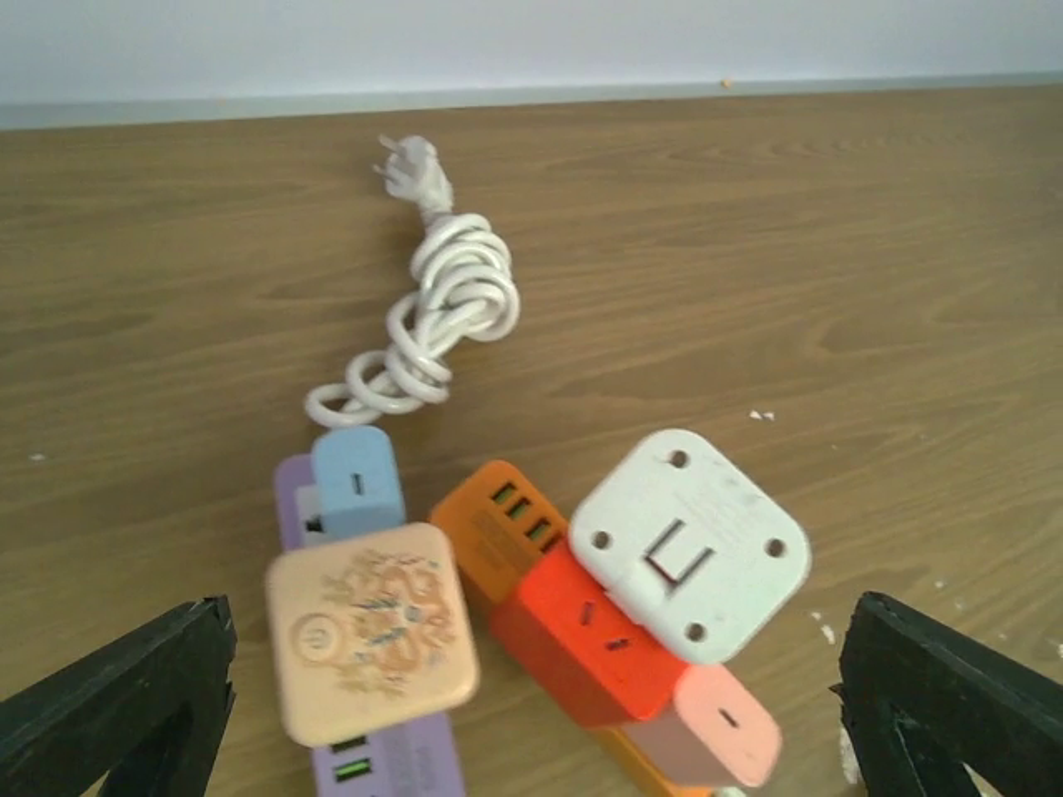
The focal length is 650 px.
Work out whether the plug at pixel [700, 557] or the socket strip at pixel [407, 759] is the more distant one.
the socket strip
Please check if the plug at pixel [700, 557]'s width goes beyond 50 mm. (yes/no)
yes
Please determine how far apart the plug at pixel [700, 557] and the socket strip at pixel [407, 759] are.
130 mm
